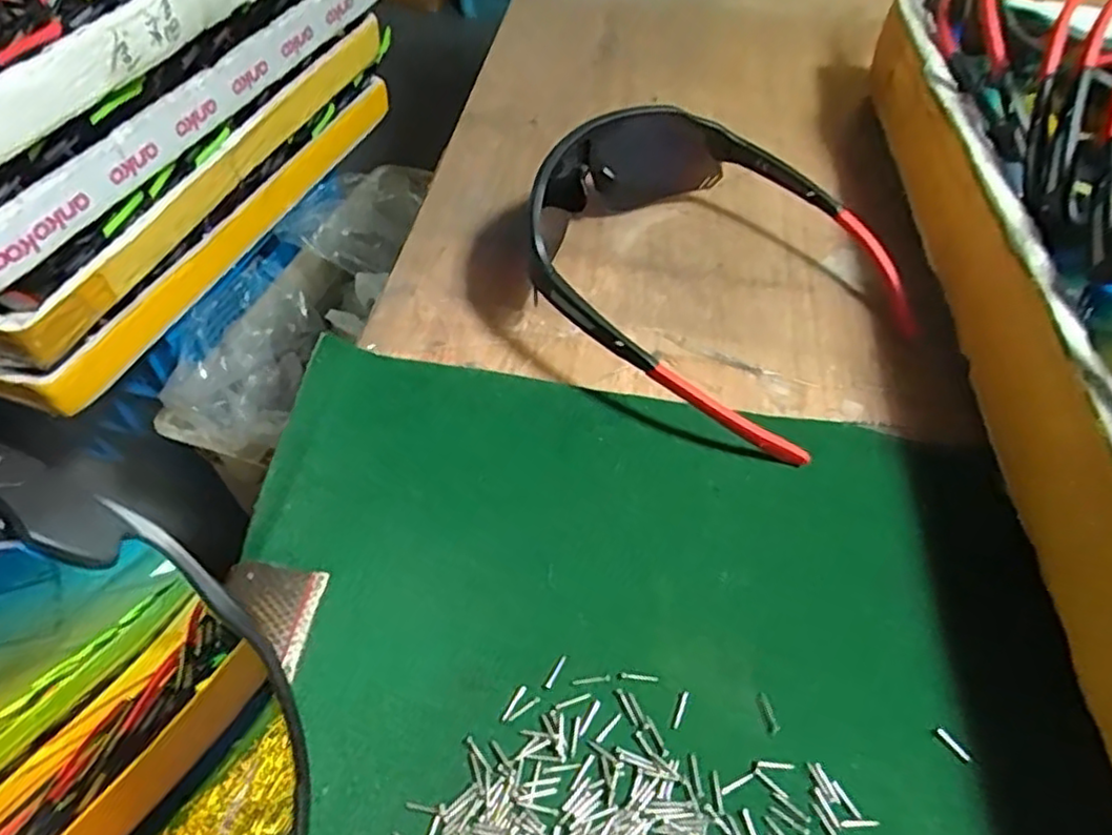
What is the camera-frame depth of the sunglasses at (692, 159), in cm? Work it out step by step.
Edge pixels: (596, 117), (910, 336)
True size across the line of sight ≈ 17.9 cm
Size in the image = √((910 - 596)² + (336 - 117)²) = 383 px
Focal length ≈ 710 px
Depth = focal length × true size / size in the image = 710 × 17.9 / 383 = 33.2 cm
